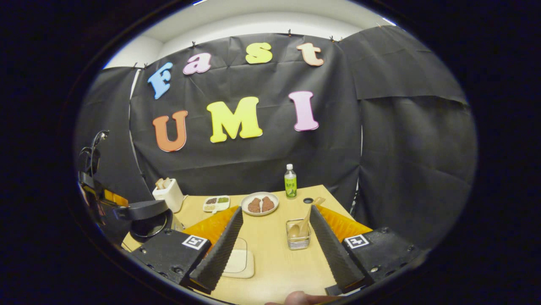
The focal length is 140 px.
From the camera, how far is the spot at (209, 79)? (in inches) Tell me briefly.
The depth of the spot at (209, 79) is 30.0 inches.
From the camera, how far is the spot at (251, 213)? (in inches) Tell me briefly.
The depth of the spot at (251, 213) is 22.9 inches.
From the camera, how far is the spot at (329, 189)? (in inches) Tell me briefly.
The depth of the spot at (329, 189) is 38.7 inches.
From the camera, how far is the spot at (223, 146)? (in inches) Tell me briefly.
The depth of the spot at (223, 146) is 34.0 inches.
